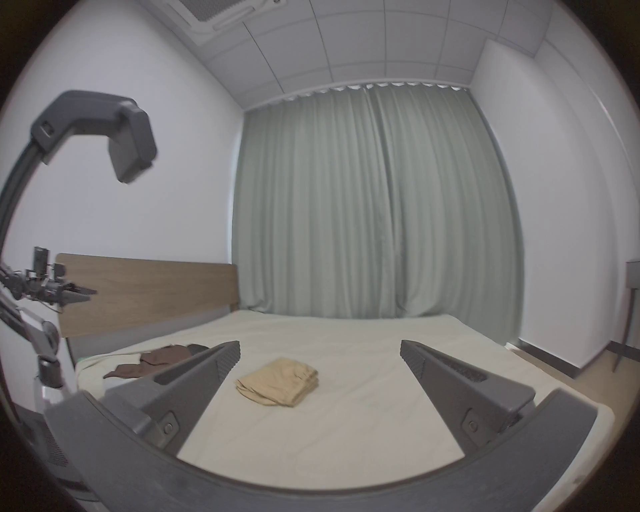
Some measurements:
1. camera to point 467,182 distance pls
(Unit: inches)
I'd estimate 45.7 inches.
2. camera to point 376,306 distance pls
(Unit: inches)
I'd estimate 54.9 inches.
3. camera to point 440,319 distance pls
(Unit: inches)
I'd estimate 45.2 inches.
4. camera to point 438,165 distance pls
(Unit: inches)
I'd estimate 48.7 inches.
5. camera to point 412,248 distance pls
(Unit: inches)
I'd estimate 50.9 inches.
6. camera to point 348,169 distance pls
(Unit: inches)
I'd estimate 57.8 inches.
